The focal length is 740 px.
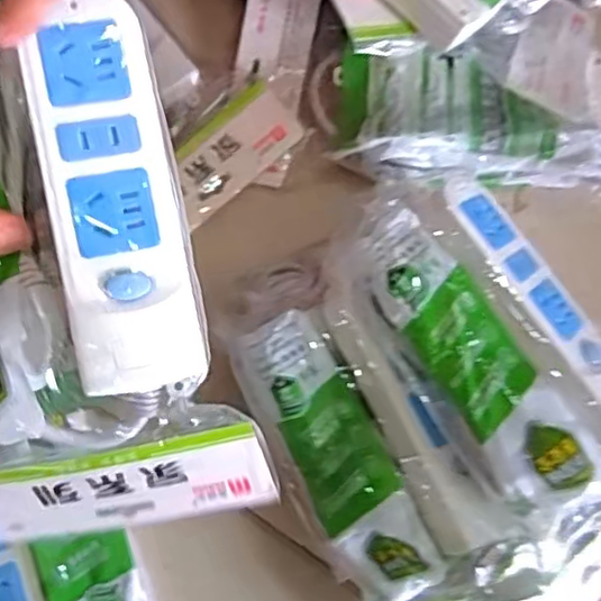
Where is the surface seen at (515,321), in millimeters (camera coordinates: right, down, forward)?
(117, 12, 416)

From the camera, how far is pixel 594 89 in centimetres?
54.4

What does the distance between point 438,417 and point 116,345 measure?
189 mm

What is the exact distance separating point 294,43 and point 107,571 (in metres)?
0.390

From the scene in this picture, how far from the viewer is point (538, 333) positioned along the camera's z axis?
42.2cm

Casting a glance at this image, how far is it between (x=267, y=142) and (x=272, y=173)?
24 mm

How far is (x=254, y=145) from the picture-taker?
0.542 meters

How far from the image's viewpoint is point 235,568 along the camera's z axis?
1.672 feet

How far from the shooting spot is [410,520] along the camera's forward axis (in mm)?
415

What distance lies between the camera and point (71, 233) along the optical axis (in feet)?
0.980

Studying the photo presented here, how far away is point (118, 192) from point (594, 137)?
366mm

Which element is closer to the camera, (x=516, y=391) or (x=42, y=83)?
(x=42, y=83)

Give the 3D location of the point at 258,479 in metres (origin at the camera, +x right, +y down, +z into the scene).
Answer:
(-0.020, 0.082, 0.341)

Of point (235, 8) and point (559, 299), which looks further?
point (235, 8)

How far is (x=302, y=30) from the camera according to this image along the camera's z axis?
55.2 centimetres

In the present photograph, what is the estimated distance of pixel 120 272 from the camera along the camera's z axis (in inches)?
11.95

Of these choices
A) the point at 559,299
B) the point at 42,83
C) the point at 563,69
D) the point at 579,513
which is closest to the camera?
the point at 42,83

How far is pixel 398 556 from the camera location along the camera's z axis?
0.424 m

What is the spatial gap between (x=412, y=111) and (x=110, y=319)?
303 mm

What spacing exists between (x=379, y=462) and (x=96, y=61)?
26.1 cm

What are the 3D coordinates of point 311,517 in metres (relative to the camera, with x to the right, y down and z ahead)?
(0.006, 0.127, 0.438)

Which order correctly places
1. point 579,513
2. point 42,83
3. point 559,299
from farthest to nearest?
point 559,299 > point 579,513 > point 42,83

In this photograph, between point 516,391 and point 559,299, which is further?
point 559,299
